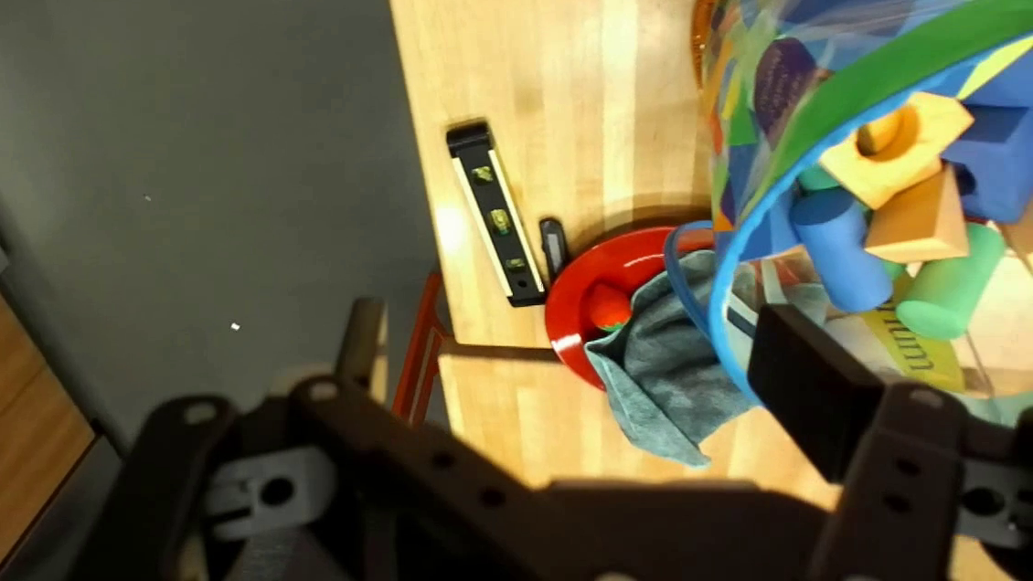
Q1. How long would the cylinder @ (827, 216) be if I held it up to a ruler? Measure in centimeters. Roughly is fine.
A1. 8 centimeters

Q2. How far away from the viewer does the blue block @ (990, 154) sit? Measure in centimeters. Roughly is fine.
A2. 41 centimeters

Q3. Work out how far the cylinder @ (827, 216) is from the camera's viewpoint. Measure in centimeters. Roughly is fine.
A3. 42 centimeters

